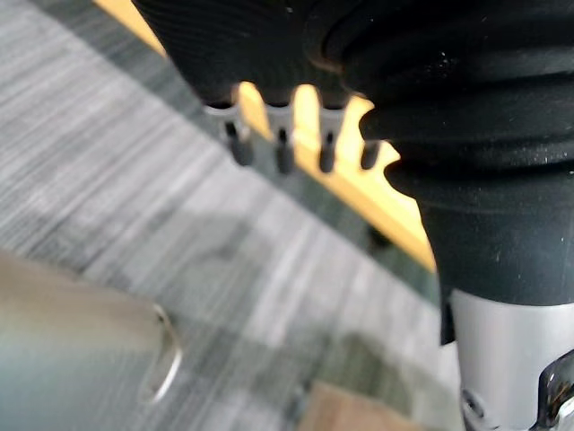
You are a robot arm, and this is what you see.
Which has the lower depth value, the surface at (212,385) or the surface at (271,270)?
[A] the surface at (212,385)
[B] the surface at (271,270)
[A] the surface at (212,385)
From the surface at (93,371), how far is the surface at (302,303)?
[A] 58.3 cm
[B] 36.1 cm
[B] 36.1 cm
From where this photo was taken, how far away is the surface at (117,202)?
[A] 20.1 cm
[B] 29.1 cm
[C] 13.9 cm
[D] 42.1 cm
[D] 42.1 cm
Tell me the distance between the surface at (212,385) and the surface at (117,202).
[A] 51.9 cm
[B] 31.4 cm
[B] 31.4 cm
